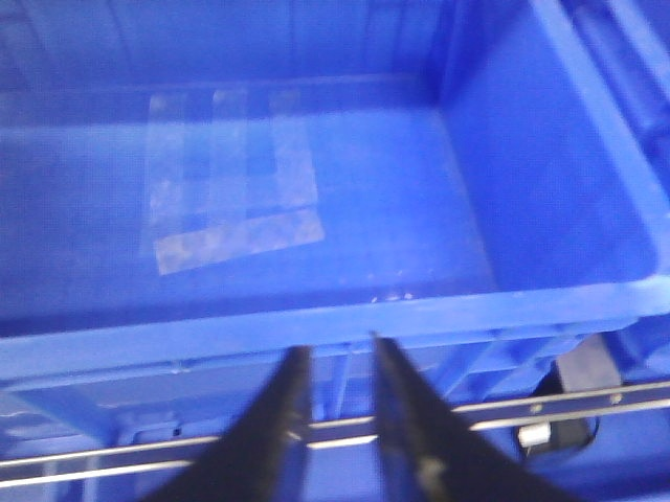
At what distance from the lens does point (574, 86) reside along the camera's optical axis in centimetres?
25.7

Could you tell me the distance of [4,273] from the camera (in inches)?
13.96

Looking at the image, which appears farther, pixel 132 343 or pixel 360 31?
pixel 360 31

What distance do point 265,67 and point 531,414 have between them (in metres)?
0.337

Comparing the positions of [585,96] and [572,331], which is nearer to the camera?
[572,331]

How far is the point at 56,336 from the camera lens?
177 mm

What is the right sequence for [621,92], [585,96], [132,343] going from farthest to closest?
[621,92]
[585,96]
[132,343]

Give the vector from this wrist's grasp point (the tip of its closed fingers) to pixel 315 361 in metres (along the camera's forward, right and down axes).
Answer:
(0.106, -0.011, 0.021)

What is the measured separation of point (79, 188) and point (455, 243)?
0.289 metres

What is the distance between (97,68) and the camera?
423 mm

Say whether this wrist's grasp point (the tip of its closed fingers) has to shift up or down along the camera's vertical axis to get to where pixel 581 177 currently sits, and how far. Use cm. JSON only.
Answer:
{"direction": "up", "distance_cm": 6.3}

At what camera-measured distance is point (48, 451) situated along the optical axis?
28.8 cm

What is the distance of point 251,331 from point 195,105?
31.0cm

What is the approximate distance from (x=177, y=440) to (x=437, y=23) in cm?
36.4

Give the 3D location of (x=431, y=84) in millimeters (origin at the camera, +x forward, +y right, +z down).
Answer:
(459, 83, -139)

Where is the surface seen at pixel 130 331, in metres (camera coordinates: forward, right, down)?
(0.179, -0.073, 0.031)

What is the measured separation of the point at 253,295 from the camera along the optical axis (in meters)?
0.364

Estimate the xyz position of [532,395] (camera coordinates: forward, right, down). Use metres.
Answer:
(0.320, 0.120, 0.096)

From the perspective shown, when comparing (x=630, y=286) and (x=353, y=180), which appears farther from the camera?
(x=353, y=180)

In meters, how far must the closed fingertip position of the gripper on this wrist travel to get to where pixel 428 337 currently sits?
0.094

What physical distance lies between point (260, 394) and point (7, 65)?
1.441 ft

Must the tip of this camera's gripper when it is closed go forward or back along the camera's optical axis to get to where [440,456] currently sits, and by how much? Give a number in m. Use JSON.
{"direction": "back", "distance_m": 0.046}

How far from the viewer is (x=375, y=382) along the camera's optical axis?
10.0 centimetres

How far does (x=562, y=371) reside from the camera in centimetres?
31.7

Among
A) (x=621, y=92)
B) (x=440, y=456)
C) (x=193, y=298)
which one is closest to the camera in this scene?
(x=440, y=456)

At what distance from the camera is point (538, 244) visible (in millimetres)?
304

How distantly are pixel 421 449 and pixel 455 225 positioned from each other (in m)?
0.332
